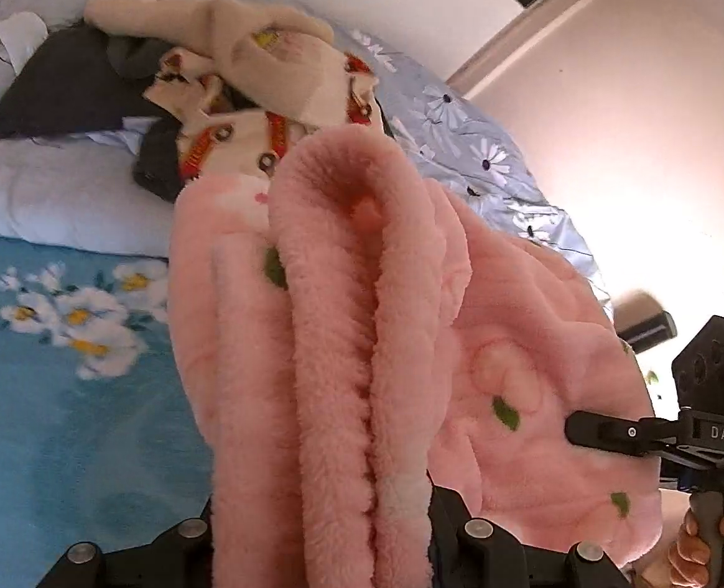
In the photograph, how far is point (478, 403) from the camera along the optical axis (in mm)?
160

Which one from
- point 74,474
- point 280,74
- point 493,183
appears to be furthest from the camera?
point 493,183

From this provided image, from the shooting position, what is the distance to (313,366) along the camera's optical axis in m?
0.07

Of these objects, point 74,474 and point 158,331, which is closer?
point 74,474

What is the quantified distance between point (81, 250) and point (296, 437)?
1.359 ft

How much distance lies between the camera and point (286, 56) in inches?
14.39

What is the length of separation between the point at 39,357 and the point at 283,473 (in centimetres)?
38.5

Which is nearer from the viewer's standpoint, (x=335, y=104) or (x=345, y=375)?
(x=345, y=375)

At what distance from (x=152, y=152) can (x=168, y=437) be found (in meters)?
0.32

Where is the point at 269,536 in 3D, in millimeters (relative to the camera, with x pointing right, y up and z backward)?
(-18, -49, -66)

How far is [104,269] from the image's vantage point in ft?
1.18

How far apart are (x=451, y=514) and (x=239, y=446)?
5.4cm

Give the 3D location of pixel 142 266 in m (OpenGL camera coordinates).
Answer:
(-0.245, 0.038, -0.382)

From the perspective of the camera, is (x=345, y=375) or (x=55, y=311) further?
(x=55, y=311)

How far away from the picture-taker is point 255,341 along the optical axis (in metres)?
0.08

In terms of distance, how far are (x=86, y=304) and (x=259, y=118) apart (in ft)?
0.91

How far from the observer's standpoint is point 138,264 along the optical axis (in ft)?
1.25

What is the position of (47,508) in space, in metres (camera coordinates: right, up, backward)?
(-0.297, -0.193, -0.228)

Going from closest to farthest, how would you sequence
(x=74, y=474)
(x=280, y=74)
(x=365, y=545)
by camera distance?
(x=365, y=545), (x=74, y=474), (x=280, y=74)

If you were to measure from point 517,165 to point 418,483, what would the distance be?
4.121 ft

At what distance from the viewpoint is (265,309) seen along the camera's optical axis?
0.274 ft

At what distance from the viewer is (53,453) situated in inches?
10.13

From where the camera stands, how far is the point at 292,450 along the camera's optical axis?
2.90 inches
